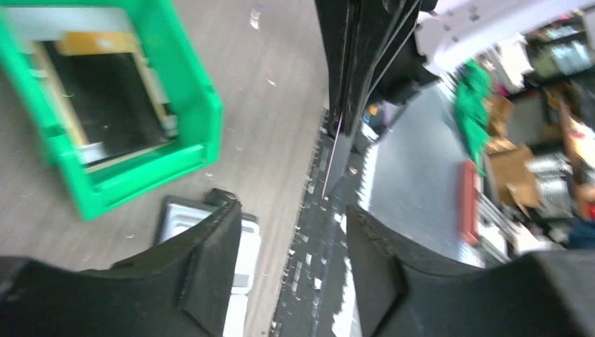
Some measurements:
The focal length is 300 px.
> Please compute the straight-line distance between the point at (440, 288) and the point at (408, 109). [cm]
That's roughly 64.2 centimetres.
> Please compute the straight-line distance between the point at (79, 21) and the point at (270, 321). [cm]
That's roughly 33.9 centimetres.
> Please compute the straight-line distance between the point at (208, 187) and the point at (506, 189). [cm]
That's roughly 272.5 centimetres.
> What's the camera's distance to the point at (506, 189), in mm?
It's 2392 millimetres away.
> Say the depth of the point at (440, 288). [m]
Looks like 0.050 metres.
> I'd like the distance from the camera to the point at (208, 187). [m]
Maybe 0.318 metres.
